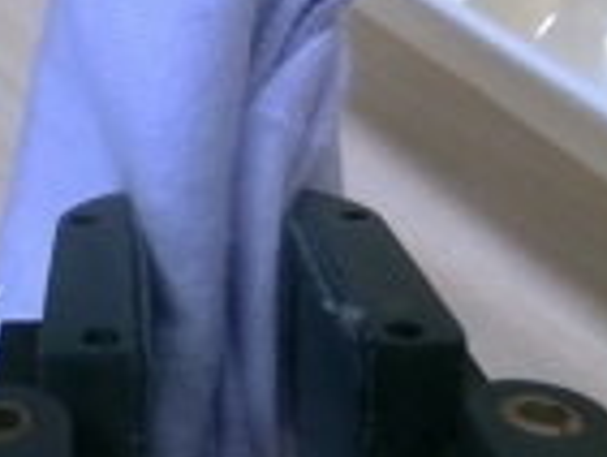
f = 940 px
Between pixel x=15, y=10 and pixel x=337, y=450, the object deeper in the scene is pixel x=15, y=10.
Pixel x=66, y=291 sits 79 millimeters from the camera.
From where the picture was taken, pixel x=337, y=342 is about 82 millimeters away.
In this photo, of pixel x=591, y=58 and pixel x=419, y=403, the one closer to the camera is pixel x=419, y=403.
The distance from the camera to pixel x=591, y=36 is 205 millimeters.
Pixel x=419, y=403 and pixel x=66, y=291 sit about 30 millimeters from each other.
